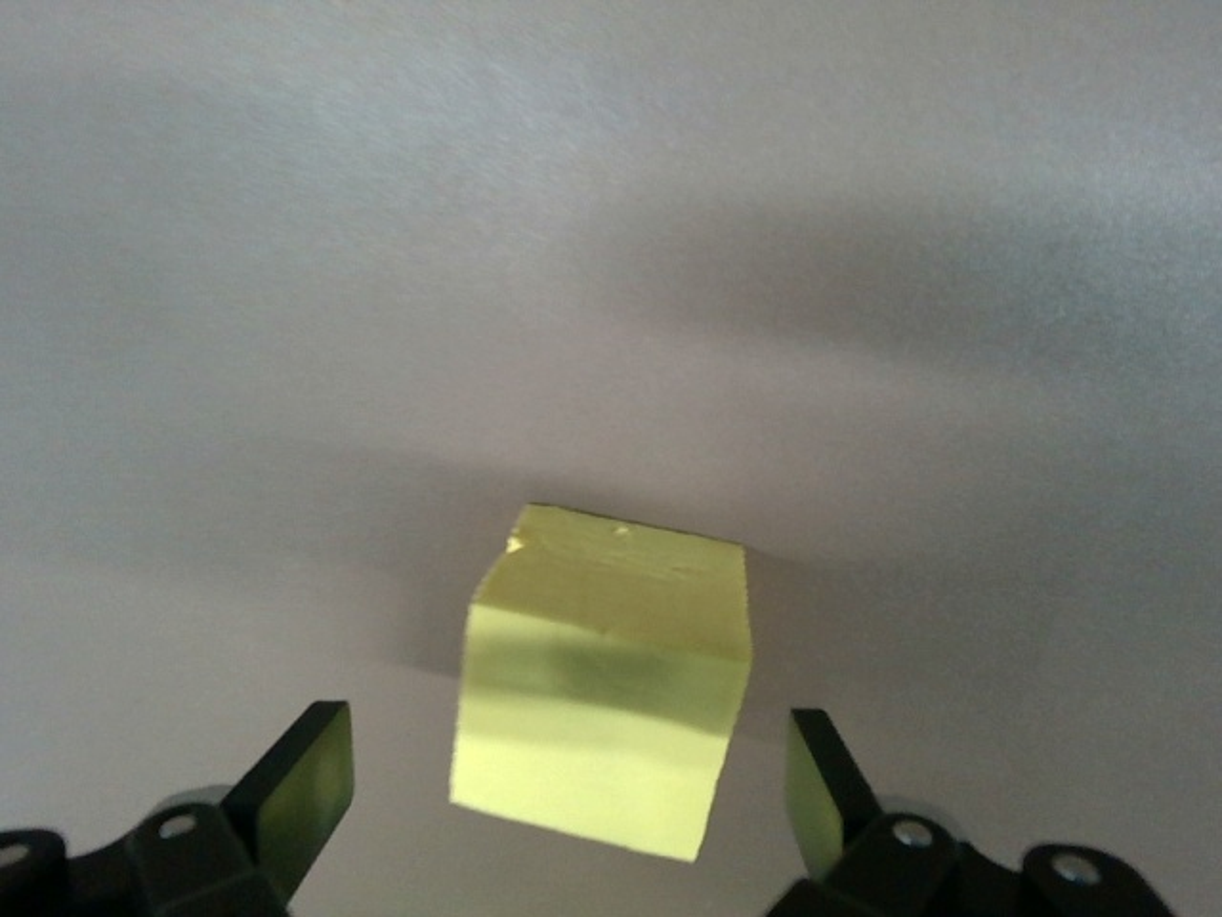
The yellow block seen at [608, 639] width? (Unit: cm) 6.1
